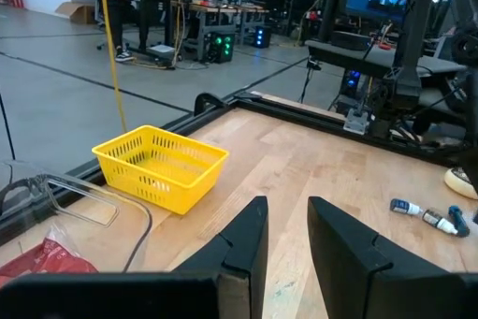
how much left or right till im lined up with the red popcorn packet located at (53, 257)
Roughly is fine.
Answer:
left by 192 mm
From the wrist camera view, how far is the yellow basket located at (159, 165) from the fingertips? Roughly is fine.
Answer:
about 407 mm
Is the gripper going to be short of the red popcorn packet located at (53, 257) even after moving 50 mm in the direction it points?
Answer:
yes
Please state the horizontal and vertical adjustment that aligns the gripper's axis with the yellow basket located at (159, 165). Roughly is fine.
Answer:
left by 169 mm, down by 125 mm
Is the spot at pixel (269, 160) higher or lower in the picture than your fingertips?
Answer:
higher
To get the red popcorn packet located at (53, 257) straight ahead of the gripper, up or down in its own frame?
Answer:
down
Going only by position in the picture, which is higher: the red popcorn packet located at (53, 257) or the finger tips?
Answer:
the finger tips
